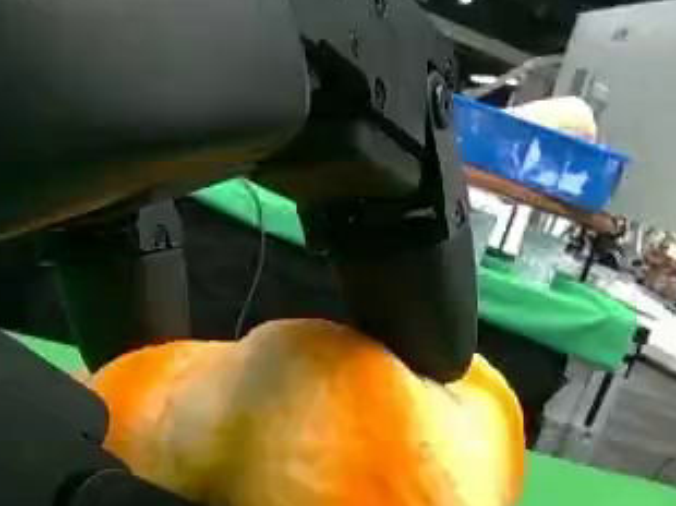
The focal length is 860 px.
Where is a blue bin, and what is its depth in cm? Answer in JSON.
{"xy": [559, 164], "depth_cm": 98.8}
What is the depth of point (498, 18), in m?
6.083
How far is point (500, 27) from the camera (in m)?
6.101
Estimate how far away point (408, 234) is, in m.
0.136
